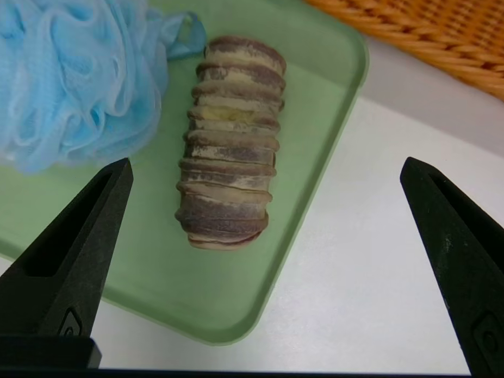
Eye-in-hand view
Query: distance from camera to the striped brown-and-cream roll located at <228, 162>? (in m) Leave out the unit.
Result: 0.238
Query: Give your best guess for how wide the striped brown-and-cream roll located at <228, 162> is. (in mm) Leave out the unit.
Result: 66
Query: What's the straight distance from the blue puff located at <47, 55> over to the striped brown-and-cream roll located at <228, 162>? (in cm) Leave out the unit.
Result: 12.0
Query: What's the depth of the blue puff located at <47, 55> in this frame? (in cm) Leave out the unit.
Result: 16.8
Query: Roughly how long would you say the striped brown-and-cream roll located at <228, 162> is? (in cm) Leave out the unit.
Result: 14.7
